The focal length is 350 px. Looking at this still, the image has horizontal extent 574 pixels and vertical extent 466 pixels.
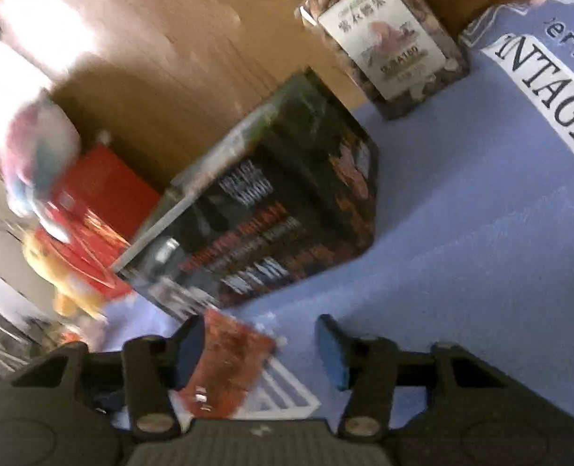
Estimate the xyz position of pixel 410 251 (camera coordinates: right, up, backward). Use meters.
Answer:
(0.059, -0.009, -0.161)

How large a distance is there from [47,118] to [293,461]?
1.672 ft

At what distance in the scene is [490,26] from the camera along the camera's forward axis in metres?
0.226

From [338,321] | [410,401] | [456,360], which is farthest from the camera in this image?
[338,321]

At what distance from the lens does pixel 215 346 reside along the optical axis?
0.215 meters

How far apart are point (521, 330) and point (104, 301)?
645 mm

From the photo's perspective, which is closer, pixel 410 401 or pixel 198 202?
pixel 410 401

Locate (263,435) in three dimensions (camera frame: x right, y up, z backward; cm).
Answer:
(-0.3, -3.5, -5.3)

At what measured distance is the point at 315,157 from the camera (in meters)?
0.180

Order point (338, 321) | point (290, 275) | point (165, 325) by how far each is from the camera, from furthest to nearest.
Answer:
point (165, 325) → point (290, 275) → point (338, 321)

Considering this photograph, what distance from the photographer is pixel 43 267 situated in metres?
0.535

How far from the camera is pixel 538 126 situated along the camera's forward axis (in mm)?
139

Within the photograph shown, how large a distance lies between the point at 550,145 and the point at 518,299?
81 mm

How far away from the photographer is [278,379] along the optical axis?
0.545 feet

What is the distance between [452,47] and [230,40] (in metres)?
0.239

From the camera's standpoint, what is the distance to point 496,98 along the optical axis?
0.177 meters

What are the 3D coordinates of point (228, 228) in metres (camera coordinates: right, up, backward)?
(-0.033, 0.002, -0.197)

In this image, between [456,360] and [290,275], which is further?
[290,275]

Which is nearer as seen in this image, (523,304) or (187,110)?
(523,304)

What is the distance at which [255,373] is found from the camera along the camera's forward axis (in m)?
0.181

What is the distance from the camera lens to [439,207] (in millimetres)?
165

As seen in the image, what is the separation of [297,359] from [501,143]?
154 mm

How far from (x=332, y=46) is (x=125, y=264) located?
0.242m
